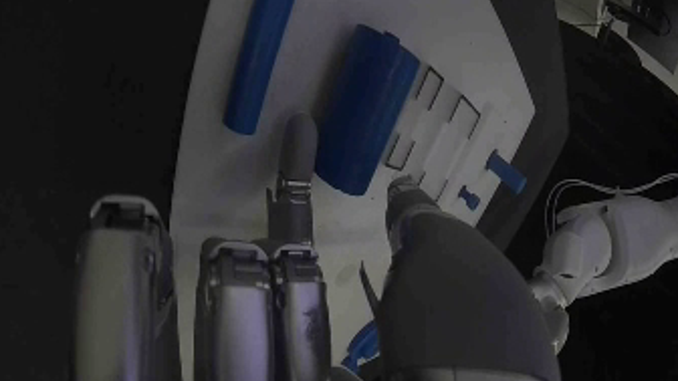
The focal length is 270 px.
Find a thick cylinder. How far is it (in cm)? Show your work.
Location: (364, 103)
Edge pixels: (328, 97), (393, 124)
Size in pixels = √((393 − 328)² + (124 − 97)²) = 70 px
Actual size ≈ 3.1 cm
Distance from the camera = focal length × actual size / size in pixels = 270 × 3.1 / 70 = 12.0 cm
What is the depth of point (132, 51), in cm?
7.7
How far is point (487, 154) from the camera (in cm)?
25.3
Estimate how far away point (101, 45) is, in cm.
7.0
